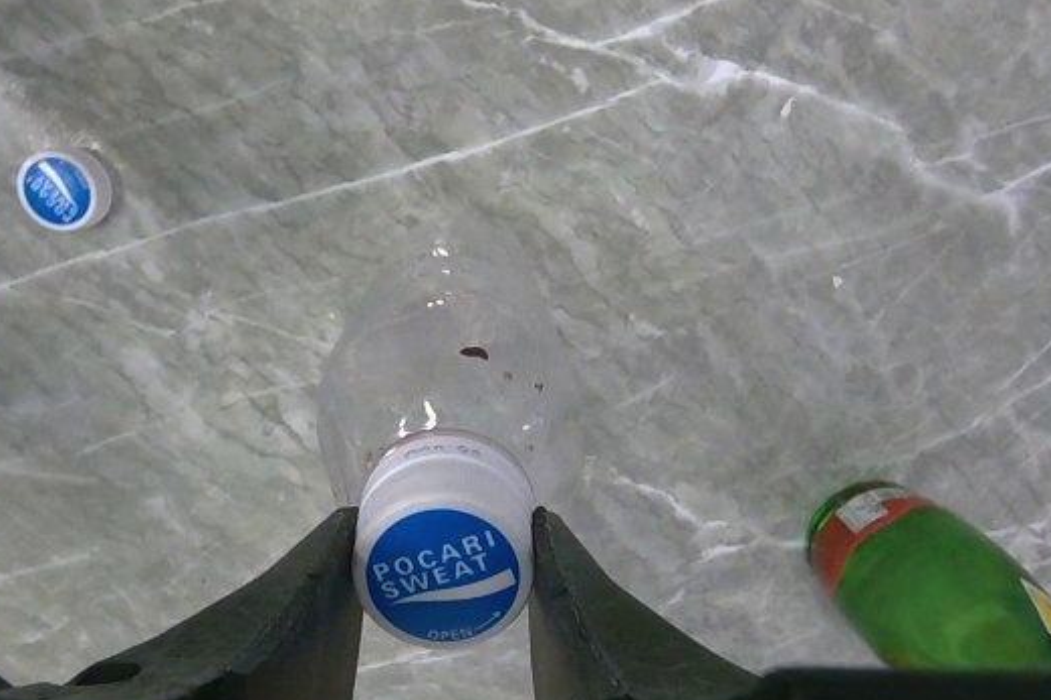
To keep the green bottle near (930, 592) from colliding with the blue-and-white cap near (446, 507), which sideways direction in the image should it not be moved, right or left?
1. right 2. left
2.
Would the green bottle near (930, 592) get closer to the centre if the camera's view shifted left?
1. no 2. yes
1.
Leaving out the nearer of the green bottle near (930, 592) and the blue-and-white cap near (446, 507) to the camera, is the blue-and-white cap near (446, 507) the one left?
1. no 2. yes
1.
